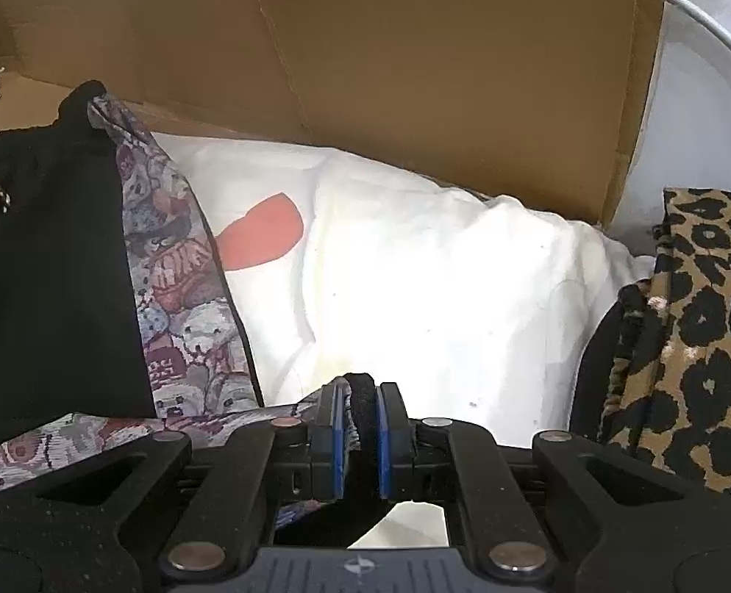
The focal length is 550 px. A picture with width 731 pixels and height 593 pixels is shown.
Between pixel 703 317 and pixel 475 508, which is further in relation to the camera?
pixel 703 317

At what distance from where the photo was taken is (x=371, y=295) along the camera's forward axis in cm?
29.4

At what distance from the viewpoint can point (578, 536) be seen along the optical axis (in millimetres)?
70

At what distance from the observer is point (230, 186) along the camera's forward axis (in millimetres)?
374

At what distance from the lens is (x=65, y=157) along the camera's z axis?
0.38 m

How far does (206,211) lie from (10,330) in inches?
6.10

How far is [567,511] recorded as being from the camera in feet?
0.24

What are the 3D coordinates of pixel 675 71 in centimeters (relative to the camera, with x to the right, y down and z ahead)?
(16.7, -11.8, 24.2)

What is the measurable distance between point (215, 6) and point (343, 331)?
0.27 meters

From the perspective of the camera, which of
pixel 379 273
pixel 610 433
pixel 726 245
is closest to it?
pixel 610 433

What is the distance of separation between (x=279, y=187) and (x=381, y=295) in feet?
0.40

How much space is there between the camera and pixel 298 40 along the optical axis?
0.33 m

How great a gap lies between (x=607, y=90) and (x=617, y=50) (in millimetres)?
26

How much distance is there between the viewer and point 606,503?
69 millimetres

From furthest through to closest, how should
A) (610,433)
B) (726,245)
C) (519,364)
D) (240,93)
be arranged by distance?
(240,93)
(519,364)
(726,245)
(610,433)

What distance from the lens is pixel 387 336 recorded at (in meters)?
0.28

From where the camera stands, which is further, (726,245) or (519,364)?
(519,364)

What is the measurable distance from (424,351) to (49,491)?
0.701 ft

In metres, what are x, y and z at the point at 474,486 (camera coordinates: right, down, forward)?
(0.016, 0.029, 0.078)

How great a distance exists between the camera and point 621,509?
6.6 cm

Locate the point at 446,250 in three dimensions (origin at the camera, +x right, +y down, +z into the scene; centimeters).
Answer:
(4.5, -2.6, 30.3)

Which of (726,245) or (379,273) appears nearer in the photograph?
(726,245)

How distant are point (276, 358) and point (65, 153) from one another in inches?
10.47
